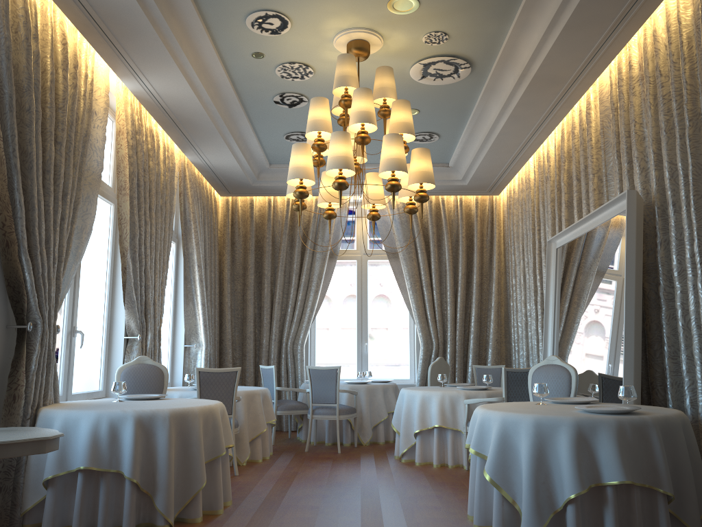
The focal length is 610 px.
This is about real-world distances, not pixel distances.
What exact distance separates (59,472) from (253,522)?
142 centimetres

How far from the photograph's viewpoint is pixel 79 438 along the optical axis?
4300 millimetres

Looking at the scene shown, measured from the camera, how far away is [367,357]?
10.8 meters

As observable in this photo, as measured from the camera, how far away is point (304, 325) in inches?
406

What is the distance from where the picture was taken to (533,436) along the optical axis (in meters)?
3.98

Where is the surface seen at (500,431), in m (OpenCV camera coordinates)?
(1.03, 1.15, 4.18)

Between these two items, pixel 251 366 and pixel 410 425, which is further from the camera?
pixel 251 366

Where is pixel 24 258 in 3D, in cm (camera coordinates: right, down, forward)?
(-245, -4, 456)

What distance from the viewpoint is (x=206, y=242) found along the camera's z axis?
31.8 feet

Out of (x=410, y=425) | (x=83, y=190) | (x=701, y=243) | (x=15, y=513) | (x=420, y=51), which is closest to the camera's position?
(x=15, y=513)

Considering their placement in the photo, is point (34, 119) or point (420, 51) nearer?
point (34, 119)

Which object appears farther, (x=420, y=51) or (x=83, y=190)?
(x=420, y=51)

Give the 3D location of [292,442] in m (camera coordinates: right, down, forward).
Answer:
(-0.85, 2.60, 8.86)

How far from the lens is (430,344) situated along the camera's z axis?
1029 cm

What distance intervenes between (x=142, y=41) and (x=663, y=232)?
4.91m

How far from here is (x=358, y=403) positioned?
8.69m

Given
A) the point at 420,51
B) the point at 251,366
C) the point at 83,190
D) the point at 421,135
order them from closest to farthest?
the point at 83,190 < the point at 420,51 < the point at 421,135 < the point at 251,366

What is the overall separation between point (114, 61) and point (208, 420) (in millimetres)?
3597

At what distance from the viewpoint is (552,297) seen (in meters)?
7.24

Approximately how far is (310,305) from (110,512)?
247 inches

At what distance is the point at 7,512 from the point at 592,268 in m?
5.40

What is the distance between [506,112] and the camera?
7262mm

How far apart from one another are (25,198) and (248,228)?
6.16 m
